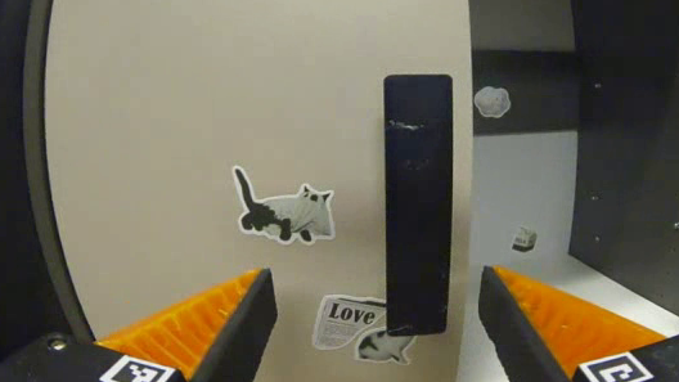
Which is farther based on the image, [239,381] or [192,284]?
[192,284]

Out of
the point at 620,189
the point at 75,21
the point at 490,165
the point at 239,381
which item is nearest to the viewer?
the point at 239,381

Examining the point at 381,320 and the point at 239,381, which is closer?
the point at 239,381

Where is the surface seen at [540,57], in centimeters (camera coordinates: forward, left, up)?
(49.6, -28.3, 20.1)

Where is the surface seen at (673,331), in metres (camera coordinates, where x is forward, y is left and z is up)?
(0.288, -0.312, -0.188)

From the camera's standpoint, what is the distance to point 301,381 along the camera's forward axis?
9.80 inches

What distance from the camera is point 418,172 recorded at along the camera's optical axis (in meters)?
0.18

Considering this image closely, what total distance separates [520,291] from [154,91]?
0.20 m

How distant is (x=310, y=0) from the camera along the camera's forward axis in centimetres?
18.2

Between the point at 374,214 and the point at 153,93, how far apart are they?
0.14m

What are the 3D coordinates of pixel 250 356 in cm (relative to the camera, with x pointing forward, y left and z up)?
(13.0, 3.1, -6.6)

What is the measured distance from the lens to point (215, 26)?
7.31 inches

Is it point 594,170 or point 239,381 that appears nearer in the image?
point 239,381

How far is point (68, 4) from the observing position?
0.18 meters

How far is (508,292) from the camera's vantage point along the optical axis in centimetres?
13.5

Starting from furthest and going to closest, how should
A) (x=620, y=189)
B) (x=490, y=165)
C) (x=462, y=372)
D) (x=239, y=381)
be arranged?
(x=490, y=165)
(x=620, y=189)
(x=462, y=372)
(x=239, y=381)

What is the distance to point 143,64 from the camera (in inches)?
7.51

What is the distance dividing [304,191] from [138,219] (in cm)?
9.8

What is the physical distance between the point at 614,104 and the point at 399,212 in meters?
0.40

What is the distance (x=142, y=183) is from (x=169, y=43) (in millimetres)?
86

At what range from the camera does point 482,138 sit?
21.32 inches

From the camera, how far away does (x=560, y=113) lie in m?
0.52

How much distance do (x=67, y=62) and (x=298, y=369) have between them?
250 mm
